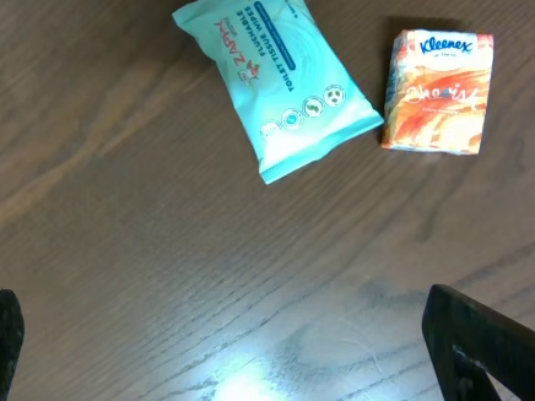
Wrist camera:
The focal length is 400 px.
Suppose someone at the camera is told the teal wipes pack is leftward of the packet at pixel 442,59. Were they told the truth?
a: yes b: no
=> a
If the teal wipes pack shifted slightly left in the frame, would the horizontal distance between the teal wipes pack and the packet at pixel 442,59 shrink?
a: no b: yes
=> a
